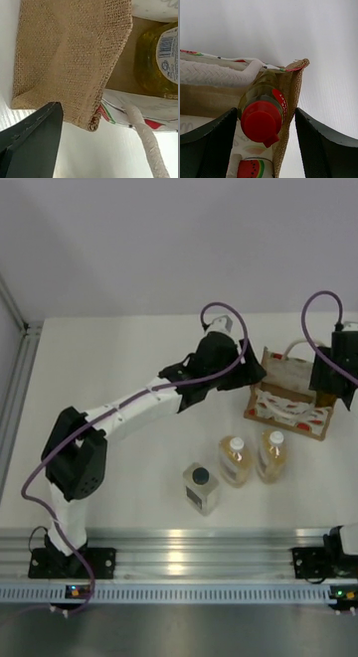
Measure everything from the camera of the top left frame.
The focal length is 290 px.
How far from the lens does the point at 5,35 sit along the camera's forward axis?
0.288 meters

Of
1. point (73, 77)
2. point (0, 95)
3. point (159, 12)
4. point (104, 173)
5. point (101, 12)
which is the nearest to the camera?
point (101, 12)

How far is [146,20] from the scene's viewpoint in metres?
0.369

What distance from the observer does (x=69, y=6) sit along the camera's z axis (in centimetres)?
23.2

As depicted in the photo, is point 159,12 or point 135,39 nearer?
point 159,12

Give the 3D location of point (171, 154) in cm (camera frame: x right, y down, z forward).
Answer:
(12.2, 9.6, 41.9)

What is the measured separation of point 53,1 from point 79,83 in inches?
3.34

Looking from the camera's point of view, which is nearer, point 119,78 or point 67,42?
point 67,42

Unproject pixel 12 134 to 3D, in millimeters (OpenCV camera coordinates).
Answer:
(-27, 16, 104)

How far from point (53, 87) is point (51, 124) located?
119 mm

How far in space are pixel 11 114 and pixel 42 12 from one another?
4.10 inches

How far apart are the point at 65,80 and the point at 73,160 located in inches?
5.11

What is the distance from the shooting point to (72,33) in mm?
231

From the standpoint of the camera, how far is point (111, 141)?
0.360m

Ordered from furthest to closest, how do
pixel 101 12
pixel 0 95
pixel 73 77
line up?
pixel 0 95
pixel 73 77
pixel 101 12

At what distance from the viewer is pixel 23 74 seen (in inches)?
11.46

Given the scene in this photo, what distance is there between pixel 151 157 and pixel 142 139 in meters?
0.017

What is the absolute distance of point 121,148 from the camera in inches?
14.51

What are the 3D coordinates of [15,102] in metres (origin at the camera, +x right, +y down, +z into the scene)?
(-0.072, 0.012, 0.290)

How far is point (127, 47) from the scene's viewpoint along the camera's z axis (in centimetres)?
36.7

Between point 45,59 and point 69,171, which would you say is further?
point 69,171

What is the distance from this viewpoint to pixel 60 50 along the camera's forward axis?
0.813 ft
